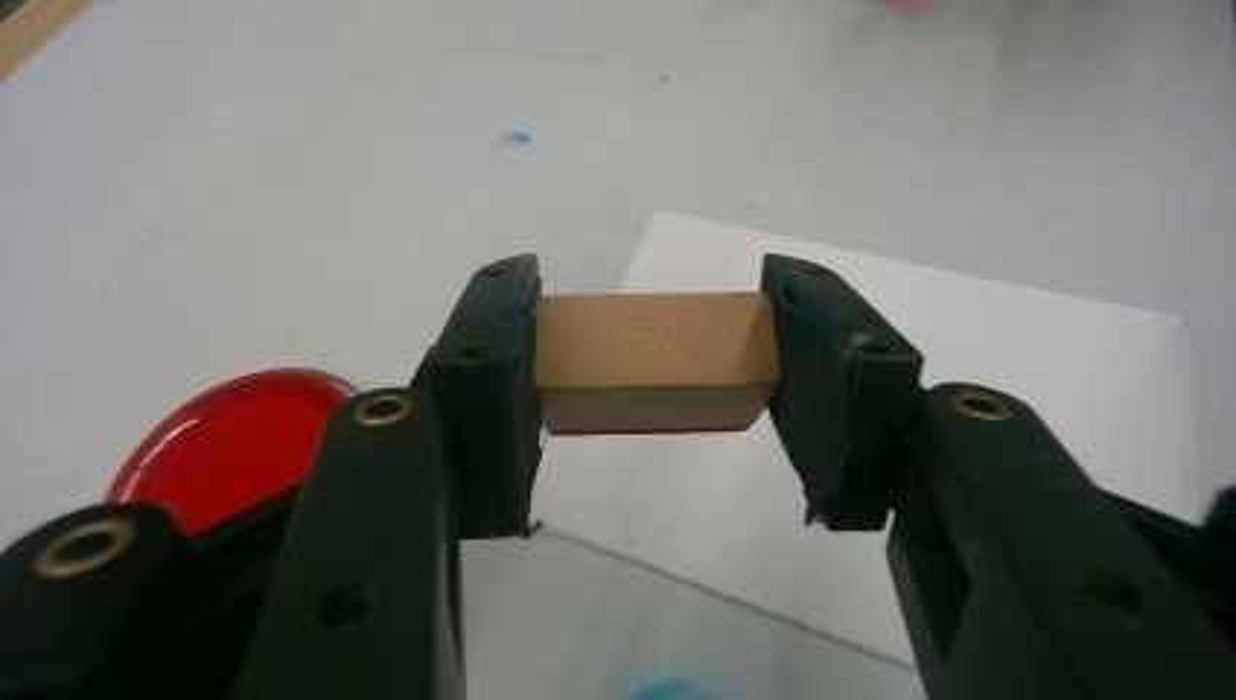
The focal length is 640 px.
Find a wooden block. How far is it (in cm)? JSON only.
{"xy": [657, 363], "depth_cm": 8.5}
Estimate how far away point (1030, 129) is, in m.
0.203
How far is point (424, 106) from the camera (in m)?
0.251
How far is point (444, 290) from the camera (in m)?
0.205
